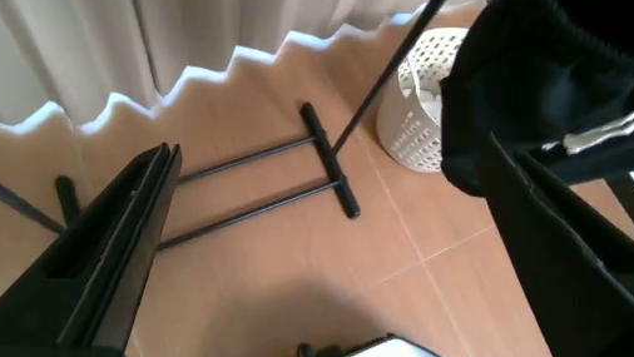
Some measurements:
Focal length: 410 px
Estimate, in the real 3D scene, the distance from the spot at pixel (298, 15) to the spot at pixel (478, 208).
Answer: 89.0 centimeters.
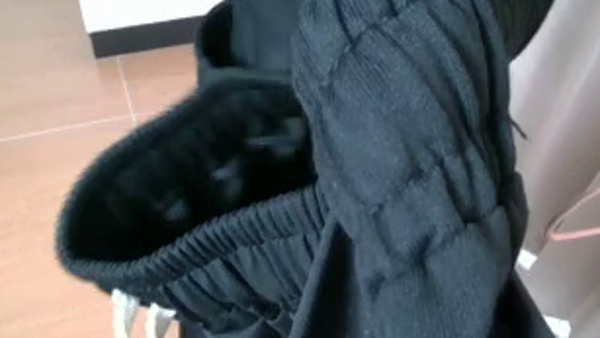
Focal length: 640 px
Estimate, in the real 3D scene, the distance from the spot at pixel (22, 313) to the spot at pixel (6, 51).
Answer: 89.4 centimeters.
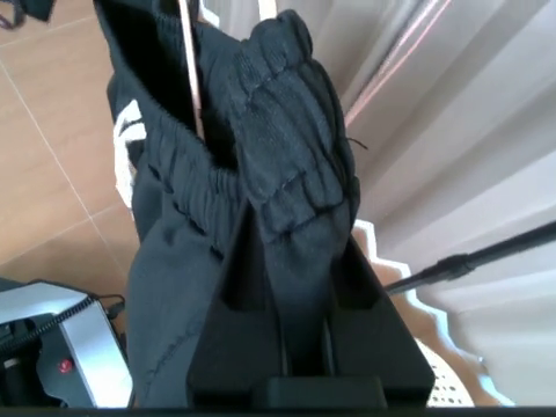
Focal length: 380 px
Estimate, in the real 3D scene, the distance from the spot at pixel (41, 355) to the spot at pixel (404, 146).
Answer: 111.5 centimeters.
